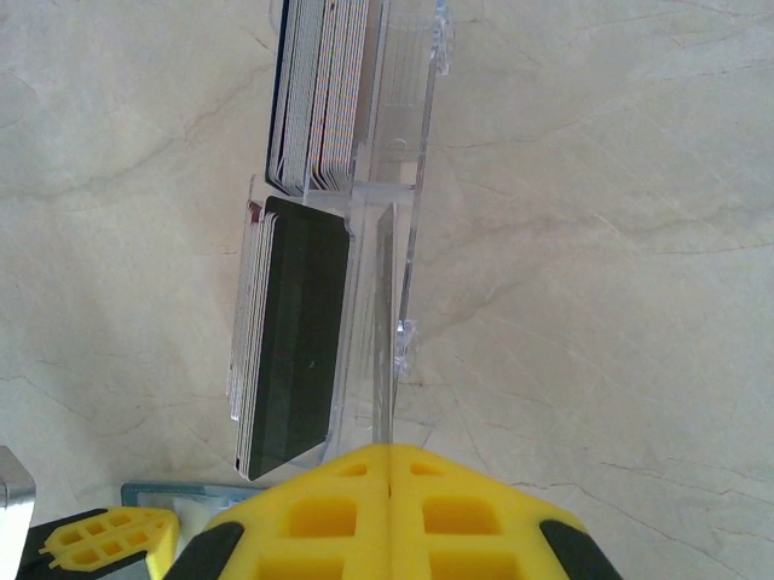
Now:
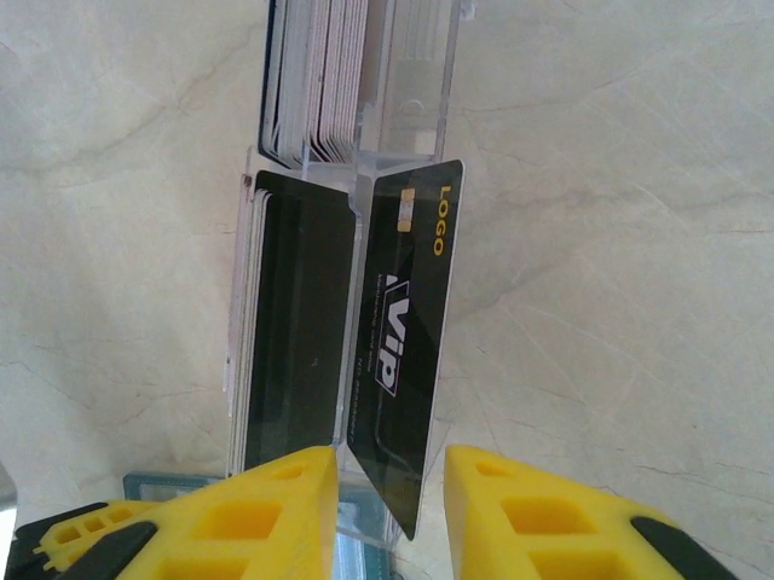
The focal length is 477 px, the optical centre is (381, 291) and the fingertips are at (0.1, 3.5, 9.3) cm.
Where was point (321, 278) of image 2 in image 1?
[318, 289]
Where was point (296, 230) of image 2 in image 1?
[298, 249]
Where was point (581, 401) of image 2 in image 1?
[549, 404]
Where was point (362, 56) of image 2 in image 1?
[356, 102]
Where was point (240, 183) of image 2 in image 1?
[244, 208]
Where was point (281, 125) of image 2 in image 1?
[285, 158]
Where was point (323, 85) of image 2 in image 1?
[324, 126]
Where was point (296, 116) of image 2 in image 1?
[299, 151]
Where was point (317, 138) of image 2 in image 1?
[318, 170]
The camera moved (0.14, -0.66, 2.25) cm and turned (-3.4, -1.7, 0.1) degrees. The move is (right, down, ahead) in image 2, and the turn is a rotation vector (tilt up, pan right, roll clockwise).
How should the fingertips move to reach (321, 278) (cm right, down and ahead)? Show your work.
In image 1: (318, 289)
Lens distortion: small
Corrected for the turn = (318, 289) rotated by (3.4, 1.7, -0.1) degrees = (332, 261)
Disparity in y = 261 - 278 = -17 px
Pixels from centre = 261 - 291 = -30 px
Depth = (focal length * move down - pixels from centre * move ahead) / disparity = (477 * (-0.66) - (-30) * 2.25) / (-17) = (-314.82 - (-67.5)) / (-17) = -247.32 / (-17) = 14.5 cm
Right of the camera = (x - centre x) * depth / focal length = (321 - 381) * 14.5 / 477 = -1.8 cm
Down from the camera = (y - centre y) * depth / focal length = (278 - 291) * 14.5 / 477 = -0.4 cm
Offset = (right, down, depth) - fingertips = (-1.8, -0.4, 14.5) - (0.1, 3.5, 9.3) = (-1.9, -3.9, 5.2) cm
Between the fingers? no
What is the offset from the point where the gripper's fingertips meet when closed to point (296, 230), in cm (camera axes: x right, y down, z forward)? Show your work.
In image 1: (298, 249)
Lens distortion: small
Corrected for the turn = (298, 249) rotated by (3.4, 1.7, -0.1) degrees = (312, 221)
Disparity in x = 312 - 296 = 16 px
Pixels from centre = 312 - 381 = -69 px
Depth = (focal length * move right - pixels from centre * move ahead) / disparity = (477 * 0.14 - (-69) * 2.25) / 16 = (66.78 - (-155.25)) / 16 = 222.03 / 16 = 13.9 cm
Right of the camera = (x - centre x) * depth / focal length = (296 - 381) * 13.9 / 477 = -2.5 cm
Down from the camera = (y - centre y) * depth / focal length = (230 - 291) * 13.9 / 477 = -1.8 cm
Offset = (right, down, depth) - fingertips = (-2.5, -1.8, 13.9) - (0.1, 3.5, 9.3) = (-2.6, -5.3, 4.6) cm
Between the fingers? no
